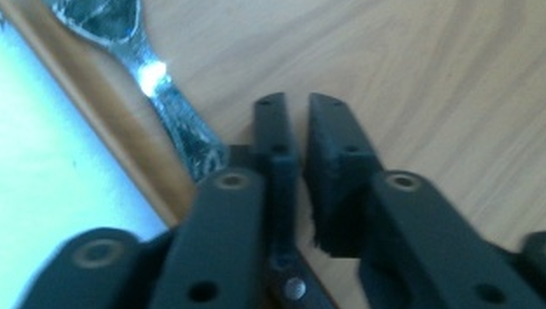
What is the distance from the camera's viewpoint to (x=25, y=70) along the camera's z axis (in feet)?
0.32

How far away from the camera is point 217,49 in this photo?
10.5cm

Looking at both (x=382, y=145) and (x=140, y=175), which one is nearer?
(x=140, y=175)

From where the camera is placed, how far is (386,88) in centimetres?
11.4

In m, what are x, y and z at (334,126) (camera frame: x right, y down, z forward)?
(0.014, -0.006, 0.088)

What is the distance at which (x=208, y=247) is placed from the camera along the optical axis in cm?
6.1

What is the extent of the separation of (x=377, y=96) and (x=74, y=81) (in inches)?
3.26

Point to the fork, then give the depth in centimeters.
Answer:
(105,6), 9.8 centimeters

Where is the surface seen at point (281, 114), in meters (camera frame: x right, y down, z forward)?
(0.002, -0.010, 0.092)

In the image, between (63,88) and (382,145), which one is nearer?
(63,88)

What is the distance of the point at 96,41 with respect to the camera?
0.319 ft

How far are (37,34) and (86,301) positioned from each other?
6.8cm

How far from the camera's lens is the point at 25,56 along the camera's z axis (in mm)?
98

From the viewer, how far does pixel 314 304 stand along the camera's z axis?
0.09m

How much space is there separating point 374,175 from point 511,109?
0.241ft

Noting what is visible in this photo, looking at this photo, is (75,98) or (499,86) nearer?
(75,98)

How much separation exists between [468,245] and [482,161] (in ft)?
0.23

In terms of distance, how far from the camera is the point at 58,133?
0.328 ft
